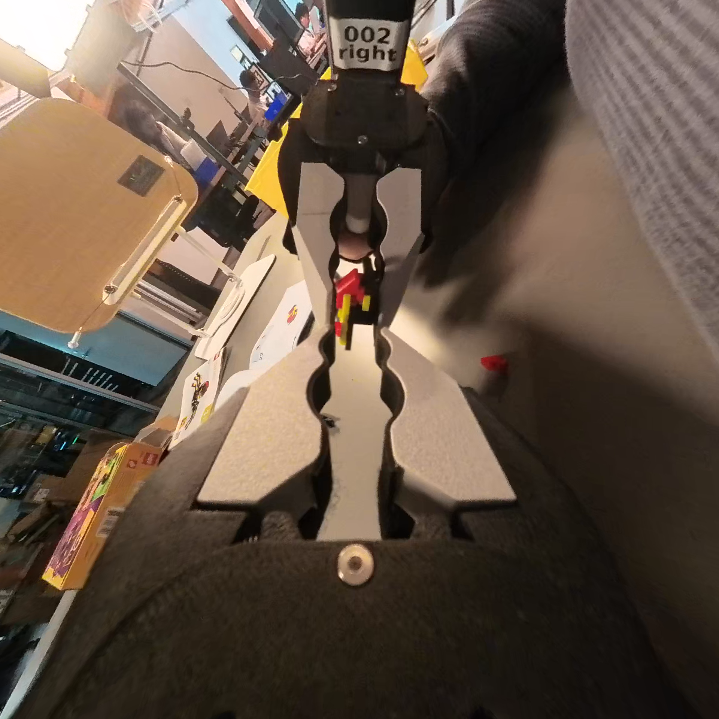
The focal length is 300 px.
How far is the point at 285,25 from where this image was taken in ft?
7.324

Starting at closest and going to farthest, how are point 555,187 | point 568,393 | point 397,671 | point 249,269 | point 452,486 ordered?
point 397,671, point 452,486, point 568,393, point 555,187, point 249,269

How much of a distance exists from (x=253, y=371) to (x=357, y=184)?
0.216 meters

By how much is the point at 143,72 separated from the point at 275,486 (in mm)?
7674

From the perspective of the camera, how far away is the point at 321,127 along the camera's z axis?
171 millimetres

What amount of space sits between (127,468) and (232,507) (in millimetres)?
447

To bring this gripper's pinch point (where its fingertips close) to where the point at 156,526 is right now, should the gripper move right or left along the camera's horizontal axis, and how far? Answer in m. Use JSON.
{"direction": "left", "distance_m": 0.040}

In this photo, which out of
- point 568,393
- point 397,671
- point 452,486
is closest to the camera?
point 397,671

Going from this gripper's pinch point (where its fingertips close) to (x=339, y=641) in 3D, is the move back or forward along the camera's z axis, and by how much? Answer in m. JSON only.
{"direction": "back", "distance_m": 0.110}

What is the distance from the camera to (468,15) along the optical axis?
0.225 m

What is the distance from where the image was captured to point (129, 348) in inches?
154.45

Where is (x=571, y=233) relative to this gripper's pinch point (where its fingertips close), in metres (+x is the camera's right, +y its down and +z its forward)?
(0.117, -0.054, 0.014)

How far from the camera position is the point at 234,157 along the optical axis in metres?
2.425

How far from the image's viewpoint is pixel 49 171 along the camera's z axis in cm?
44.2

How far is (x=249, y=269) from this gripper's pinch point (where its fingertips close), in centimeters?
57.2

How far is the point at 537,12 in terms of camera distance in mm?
212

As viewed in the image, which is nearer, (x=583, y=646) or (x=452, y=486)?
(x=583, y=646)

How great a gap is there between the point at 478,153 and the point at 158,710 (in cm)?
34.7

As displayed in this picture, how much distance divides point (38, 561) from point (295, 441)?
2944mm

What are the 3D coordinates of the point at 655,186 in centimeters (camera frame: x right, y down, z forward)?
(8.6, -5.0, 8.8)

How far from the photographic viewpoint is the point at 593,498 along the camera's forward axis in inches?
4.24

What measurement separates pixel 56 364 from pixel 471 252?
17.307 ft

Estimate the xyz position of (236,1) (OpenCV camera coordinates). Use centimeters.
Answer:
(-182.5, -529.1, 446.1)

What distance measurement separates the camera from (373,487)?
173mm

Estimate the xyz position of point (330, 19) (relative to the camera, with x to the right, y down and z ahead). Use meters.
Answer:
(-0.015, -0.168, 0.149)

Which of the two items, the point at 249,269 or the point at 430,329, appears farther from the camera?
the point at 249,269

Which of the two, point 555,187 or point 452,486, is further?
point 555,187
